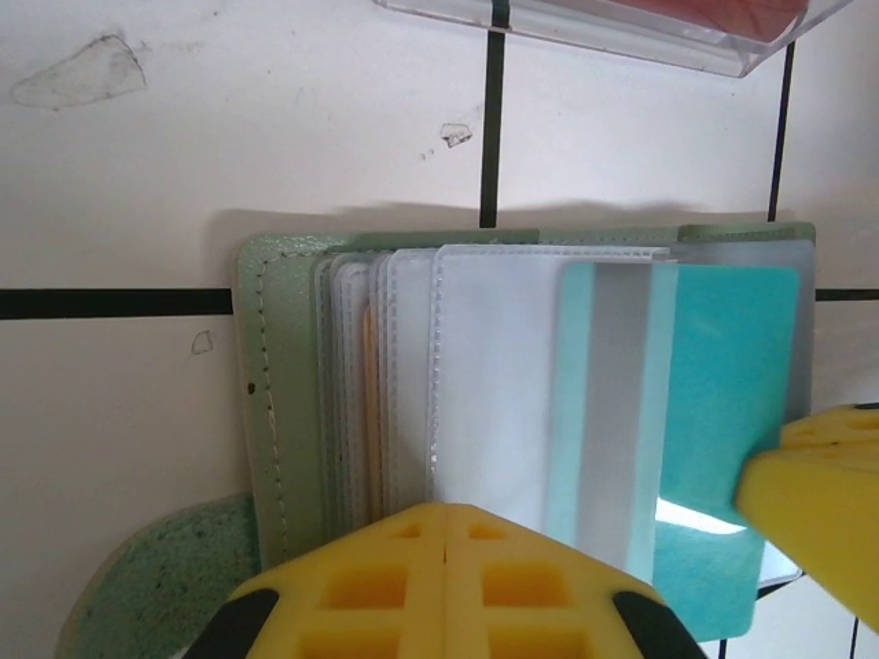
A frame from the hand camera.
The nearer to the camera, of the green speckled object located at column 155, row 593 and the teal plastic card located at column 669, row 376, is the green speckled object.
